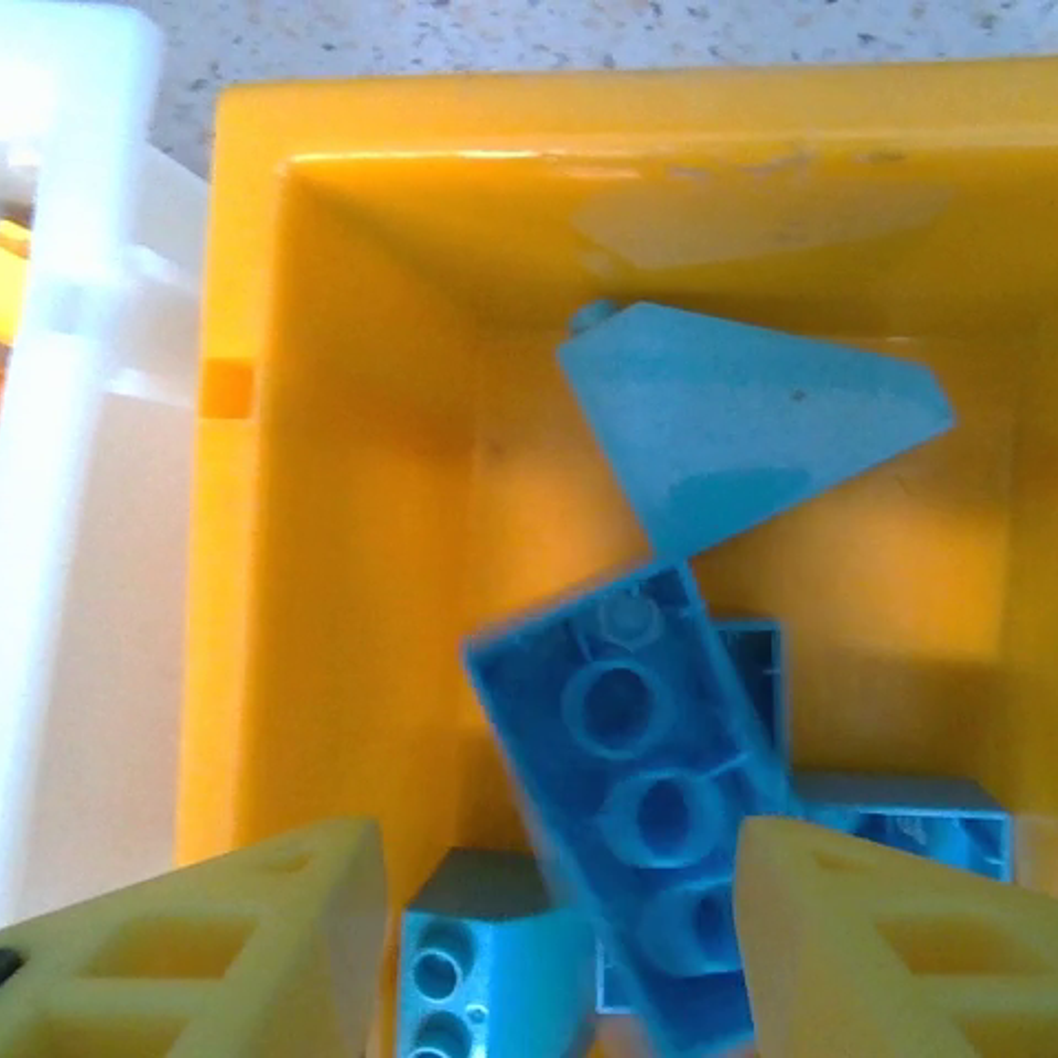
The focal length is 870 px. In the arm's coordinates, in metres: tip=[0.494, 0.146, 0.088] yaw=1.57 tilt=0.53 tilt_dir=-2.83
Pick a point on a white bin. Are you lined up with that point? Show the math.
White bin: at (82, 508)
Going straight down, the gripper lands at: (601, 775)
Gap right in the image: about -0.058 m
Gap up in the image: about 0.039 m
Image right, in the arm's axes = (cos(yaw), sin(yaw)) = (cos(1.57), sin(1.57)) = (0.001, 1.000)
Image up, in the arm's axes = (-sin(yaw), cos(yaw)) = (-1.000, 0.001)
Move = gap right * image right + gap up * image up = -0.058 * (0.001, 1.000) + 0.039 * (-1.000, 0.001) = (-0.039, -0.058) m
New position = tip + move = (0.494, 0.146) + (-0.039, -0.058) = (0.455, 0.088) m
Length of the move = sqrt((-0.039)^2 + (-0.058)^2) = 0.070 m
Lined up (within 0.02 m)? 0.070 >= 0.02, so no
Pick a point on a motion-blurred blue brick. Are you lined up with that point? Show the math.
Motion-blurred blue brick: at (642, 818)
Going straight down, the gripper lands at: (601, 775)
Gap right in the image: about 0.006 m
Gap up in the image: about -0.007 m
Image right, in the arm's axes = (cos(yaw), sin(yaw)) = (cos(1.57), sin(1.57)) = (0.001, 1.000)
Image up, in the arm's axes = (-sin(yaw), cos(yaw)) = (-1.000, 0.001)
Move = gap right * image right + gap up * image up = 0.006 * (0.001, 1.000) + (-0.007) * (-1.000, 0.001) = (0.007, 0.006) m
New position = tip + move = (0.494, 0.146) + (0.007, 0.006) = (0.501, 0.152) m
Length of the move = sqrt(0.007^2 + 0.006^2) = 0.009 m
Lined up (within 0.02 m)? 0.009 < 0.02, so yes
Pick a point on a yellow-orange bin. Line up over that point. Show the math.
Yellow-orange bin: at (347, 397)
Going straight down, the gripper lands at: (601, 775)
Gap right in the image: about -0.030 m
Gap up in the image: about 0.054 m
Image right, in the arm's axes = (cos(yaw), sin(yaw)) = (cos(1.57), sin(1.57)) = (0.001, 1.000)
Image up, in the arm's axes = (-sin(yaw), cos(yaw)) = (-1.000, 0.001)
Move = gap right * image right + gap up * image up = -0.030 * (0.001, 1.000) + 0.054 * (-1.000, 0.001) = (-0.054, -0.030) m
New position = tip + move = (0.494, 0.146) + (-0.054, -0.030) = (0.440, 0.116) m
Length of the move = sqrt((-0.054)^2 + (-0.030)^2) = 0.062 m
Lined up to begin with (within 0.02 m)? 0.062 >= 0.02, so no
